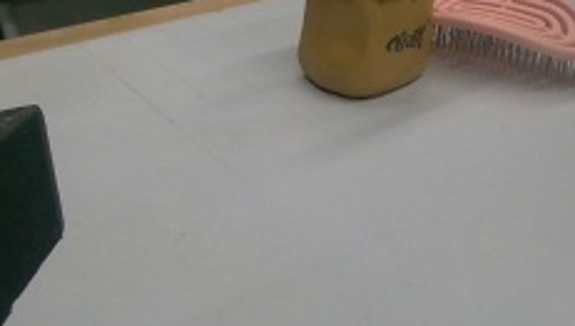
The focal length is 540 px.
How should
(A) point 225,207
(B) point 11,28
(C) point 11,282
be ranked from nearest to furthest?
1. (C) point 11,282
2. (A) point 225,207
3. (B) point 11,28

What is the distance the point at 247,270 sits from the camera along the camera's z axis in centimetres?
20.3

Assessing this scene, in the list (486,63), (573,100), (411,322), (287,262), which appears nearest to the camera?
(411,322)

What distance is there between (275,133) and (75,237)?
115 mm

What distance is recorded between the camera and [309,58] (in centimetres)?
32.6

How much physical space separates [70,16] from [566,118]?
1636 mm

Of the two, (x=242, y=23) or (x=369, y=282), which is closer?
(x=369, y=282)

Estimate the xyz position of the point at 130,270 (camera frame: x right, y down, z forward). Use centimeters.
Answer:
(-5.9, 4.0, 20.4)

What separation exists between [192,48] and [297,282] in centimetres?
24.1

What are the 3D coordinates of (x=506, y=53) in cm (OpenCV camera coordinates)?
(15.4, -7.7, 37.5)

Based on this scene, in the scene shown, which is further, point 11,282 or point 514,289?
point 514,289

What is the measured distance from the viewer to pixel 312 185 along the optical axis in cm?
24.8

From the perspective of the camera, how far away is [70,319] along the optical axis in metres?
0.184

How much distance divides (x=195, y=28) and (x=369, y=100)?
0.578ft

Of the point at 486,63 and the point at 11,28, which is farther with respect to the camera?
the point at 11,28

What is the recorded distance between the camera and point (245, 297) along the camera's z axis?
0.192 m

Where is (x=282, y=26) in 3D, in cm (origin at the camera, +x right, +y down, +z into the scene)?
(-0.4, -10.9, 42.8)

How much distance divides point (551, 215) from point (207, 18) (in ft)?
1.032

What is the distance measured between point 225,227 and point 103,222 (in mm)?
52

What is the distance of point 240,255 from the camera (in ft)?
0.690

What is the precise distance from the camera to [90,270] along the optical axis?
20.4 cm

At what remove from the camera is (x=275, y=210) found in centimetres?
23.3

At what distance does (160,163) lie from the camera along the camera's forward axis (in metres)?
0.265
